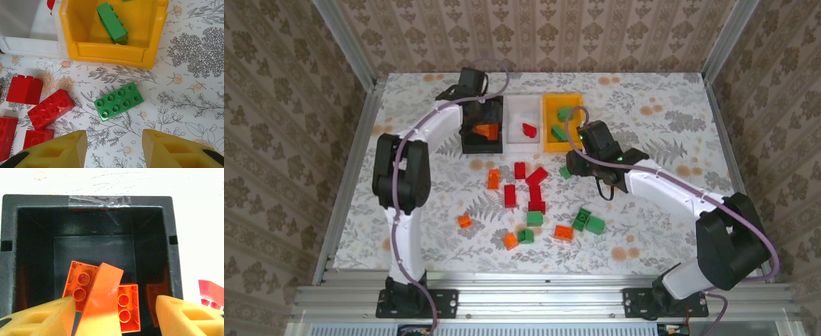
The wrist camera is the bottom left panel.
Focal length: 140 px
**Estimate, in the real 3D scene, the distance from the black container at pixel <175, 221> to the smooth orange lego at pixel <101, 301>. Report lengths in centimeters.**
Looks like 8.1 cm.

**how far apart point <215, 221> and point <80, 304>
Report lengths in centimeters.**
approx 21.3 cm

**From this vantage point, how far off is the black container at pixel <175, 221>, in centimeters?**
Estimated at 10.1 cm.

**Work out how far point <143, 217> is from point <118, 175>. Report lengths in centimeters.**
approx 10.4 cm

**Guess how far the smooth orange lego at pixel <101, 301> is from the lens. Report lengths in centimeters.**
I'd estimate 10.1 cm.

**what is distance between point <31, 193> and point <209, 220>
Report lengths in centimeters.**
approx 24.1 cm

**Is distance camera to point <38, 295> smaller than 23 cm? (yes/no)**
yes

